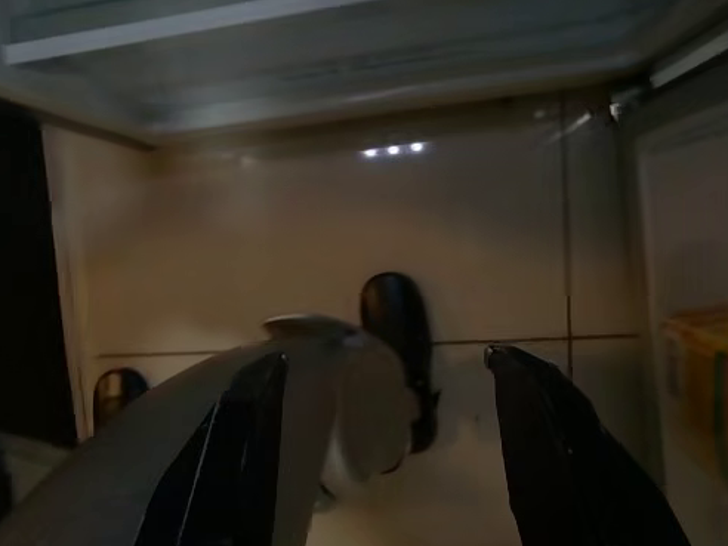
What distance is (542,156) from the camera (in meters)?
0.598

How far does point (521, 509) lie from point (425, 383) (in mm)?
544

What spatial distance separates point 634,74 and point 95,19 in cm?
43.2

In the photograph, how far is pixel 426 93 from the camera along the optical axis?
520mm

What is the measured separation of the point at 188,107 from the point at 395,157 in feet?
0.687

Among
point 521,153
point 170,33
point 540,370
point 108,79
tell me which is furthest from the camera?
point 521,153

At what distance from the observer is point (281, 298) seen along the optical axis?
25.30 inches

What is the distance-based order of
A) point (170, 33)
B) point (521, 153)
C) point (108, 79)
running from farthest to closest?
point (521, 153) > point (108, 79) > point (170, 33)

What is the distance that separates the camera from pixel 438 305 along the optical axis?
0.627m

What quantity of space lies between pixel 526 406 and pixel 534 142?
0.541 metres

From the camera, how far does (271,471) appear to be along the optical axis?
95 millimetres

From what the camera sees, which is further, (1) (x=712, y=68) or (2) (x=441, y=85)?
(2) (x=441, y=85)

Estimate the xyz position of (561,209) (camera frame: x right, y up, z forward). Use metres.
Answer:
(0.195, 0.063, 0.603)

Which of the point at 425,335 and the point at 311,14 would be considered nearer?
the point at 311,14

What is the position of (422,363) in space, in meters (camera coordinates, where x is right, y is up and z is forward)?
(0.059, -0.092, 0.621)

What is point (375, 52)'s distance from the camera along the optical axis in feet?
1.452

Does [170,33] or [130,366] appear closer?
[170,33]

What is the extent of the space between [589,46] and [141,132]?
1.299 ft

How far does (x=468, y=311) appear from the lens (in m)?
0.625

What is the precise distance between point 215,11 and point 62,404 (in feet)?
1.787

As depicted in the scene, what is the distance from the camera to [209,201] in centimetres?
63.9

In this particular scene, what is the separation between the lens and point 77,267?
662 millimetres

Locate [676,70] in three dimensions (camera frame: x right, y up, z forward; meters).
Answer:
(0.226, 0.147, 0.443)
